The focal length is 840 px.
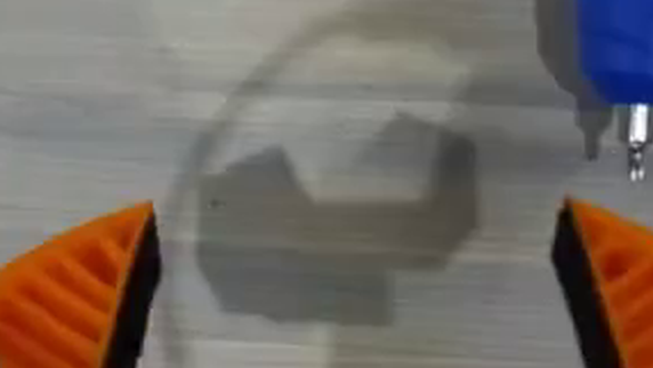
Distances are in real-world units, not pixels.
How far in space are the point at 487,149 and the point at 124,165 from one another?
0.132 m

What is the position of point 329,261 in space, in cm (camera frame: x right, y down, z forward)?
(0.1, 2.9, 30.8)

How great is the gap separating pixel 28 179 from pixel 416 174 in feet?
0.468

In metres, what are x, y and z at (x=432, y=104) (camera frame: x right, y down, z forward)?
(0.038, -0.029, 0.297)

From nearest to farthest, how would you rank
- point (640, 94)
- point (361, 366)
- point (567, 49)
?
point (640, 94)
point (567, 49)
point (361, 366)

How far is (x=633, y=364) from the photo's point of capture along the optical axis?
11.5 cm

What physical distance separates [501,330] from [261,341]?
0.294ft

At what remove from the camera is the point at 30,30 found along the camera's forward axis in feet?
0.990

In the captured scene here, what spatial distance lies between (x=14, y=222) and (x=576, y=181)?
0.207 metres

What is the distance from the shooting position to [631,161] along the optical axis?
278 mm

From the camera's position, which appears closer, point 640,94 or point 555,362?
point 640,94

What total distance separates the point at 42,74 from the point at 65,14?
0.076 feet

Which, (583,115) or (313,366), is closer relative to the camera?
(583,115)

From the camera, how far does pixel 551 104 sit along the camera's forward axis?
0.294 metres

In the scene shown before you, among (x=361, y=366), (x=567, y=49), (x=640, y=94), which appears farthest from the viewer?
(x=361, y=366)

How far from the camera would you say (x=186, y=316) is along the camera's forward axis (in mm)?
315

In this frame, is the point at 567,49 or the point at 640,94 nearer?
the point at 640,94

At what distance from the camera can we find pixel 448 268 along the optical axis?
1.005ft

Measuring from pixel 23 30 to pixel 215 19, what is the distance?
0.069 m

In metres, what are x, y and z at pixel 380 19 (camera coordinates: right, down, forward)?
(0.019, -0.058, 0.293)

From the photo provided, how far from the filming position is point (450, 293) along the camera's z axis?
308 mm

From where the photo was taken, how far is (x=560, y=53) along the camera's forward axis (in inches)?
11.46

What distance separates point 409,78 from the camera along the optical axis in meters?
0.296
